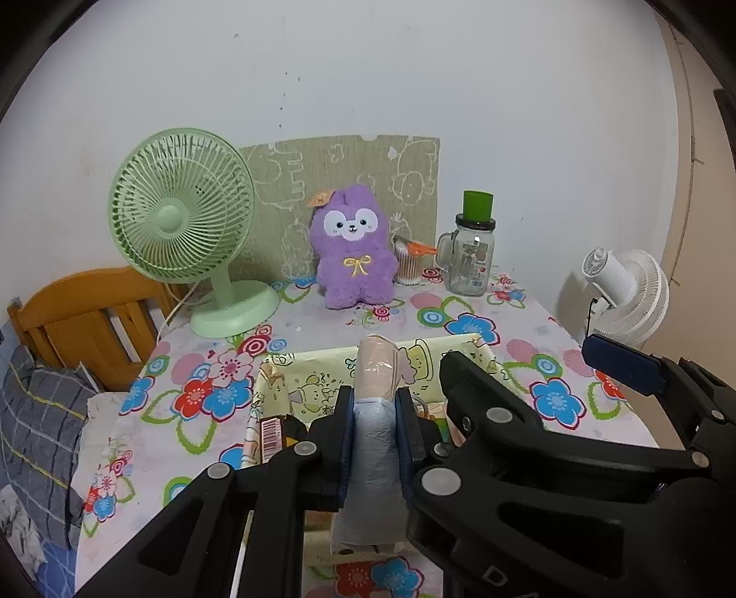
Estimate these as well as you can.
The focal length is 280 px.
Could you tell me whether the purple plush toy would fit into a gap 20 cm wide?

yes

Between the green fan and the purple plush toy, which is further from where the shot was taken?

purple plush toy

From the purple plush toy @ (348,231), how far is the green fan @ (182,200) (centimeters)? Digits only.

26.4

